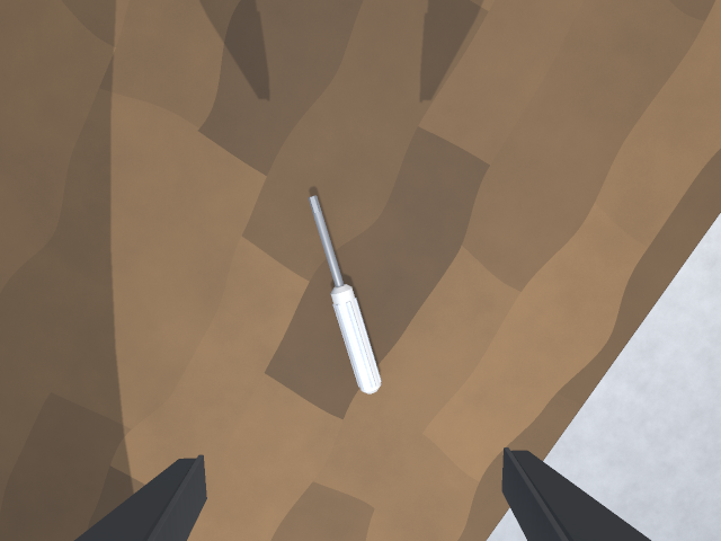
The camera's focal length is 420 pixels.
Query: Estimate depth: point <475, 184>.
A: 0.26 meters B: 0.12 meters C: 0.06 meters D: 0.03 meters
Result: A
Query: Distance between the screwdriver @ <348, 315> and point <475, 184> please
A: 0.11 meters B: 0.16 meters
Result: A
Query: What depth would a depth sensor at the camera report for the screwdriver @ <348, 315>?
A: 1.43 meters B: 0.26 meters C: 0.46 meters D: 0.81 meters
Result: B
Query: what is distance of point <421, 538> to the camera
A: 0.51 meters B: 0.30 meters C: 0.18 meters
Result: B
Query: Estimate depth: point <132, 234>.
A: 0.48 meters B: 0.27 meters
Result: B
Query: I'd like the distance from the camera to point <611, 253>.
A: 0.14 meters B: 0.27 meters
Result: B
